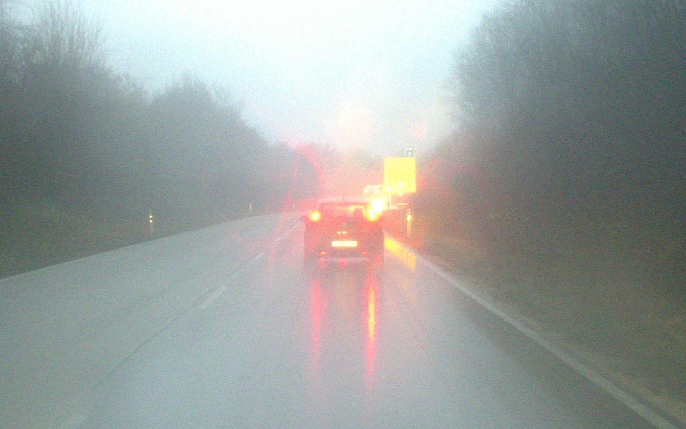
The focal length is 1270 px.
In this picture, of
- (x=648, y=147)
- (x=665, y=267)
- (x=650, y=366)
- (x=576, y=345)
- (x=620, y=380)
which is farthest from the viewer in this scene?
(x=648, y=147)

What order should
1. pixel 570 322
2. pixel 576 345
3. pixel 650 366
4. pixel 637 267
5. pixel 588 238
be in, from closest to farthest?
pixel 650 366 → pixel 576 345 → pixel 570 322 → pixel 637 267 → pixel 588 238

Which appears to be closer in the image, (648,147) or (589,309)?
(589,309)

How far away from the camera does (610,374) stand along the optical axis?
1110 cm

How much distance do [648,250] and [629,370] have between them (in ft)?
57.6

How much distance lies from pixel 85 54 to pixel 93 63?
472mm

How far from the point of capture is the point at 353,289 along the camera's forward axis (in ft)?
82.9

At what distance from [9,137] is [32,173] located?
5710 mm

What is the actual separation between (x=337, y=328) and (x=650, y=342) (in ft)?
42.6

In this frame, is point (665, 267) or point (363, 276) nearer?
point (363, 276)

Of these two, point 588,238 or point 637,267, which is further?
point 588,238

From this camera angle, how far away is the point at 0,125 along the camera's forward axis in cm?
4159

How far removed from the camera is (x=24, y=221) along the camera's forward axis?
37782 millimetres

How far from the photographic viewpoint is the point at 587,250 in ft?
113

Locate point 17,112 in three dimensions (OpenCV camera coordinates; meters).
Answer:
(-10.59, -3.29, 41.30)

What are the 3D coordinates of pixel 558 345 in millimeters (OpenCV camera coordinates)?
(2178, 1310, 12848)

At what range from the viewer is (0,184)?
135 ft

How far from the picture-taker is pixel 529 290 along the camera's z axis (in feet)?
62.0

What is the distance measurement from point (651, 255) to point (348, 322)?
1093 cm

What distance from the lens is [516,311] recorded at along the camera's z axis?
16898 millimetres

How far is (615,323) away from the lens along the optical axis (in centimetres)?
1437

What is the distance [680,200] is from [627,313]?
1618cm

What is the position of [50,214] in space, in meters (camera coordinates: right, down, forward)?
(-9.71, 0.01, 42.07)
